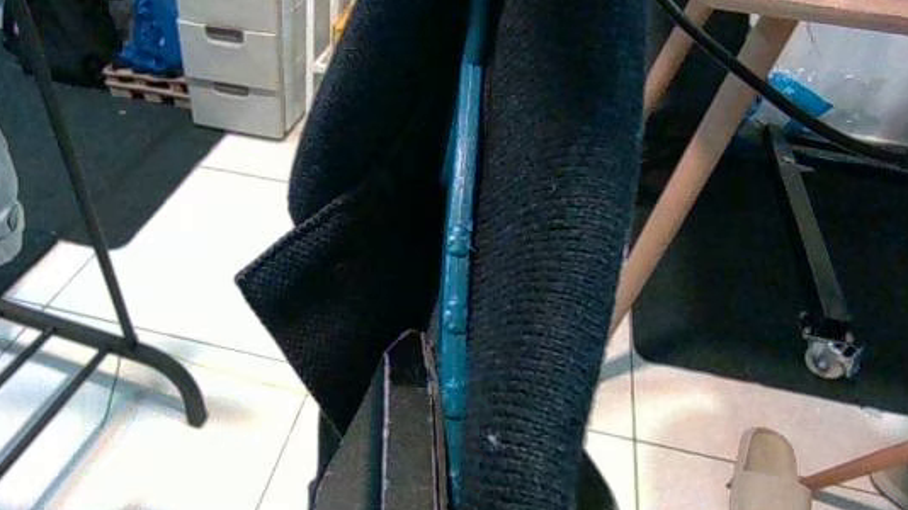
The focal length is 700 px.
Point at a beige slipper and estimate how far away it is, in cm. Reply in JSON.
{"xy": [769, 500], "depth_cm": 100.1}
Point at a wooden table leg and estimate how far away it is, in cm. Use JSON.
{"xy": [766, 41], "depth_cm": 79.2}
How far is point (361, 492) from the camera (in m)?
0.070
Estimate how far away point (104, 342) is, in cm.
105.3
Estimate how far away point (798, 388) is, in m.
1.206
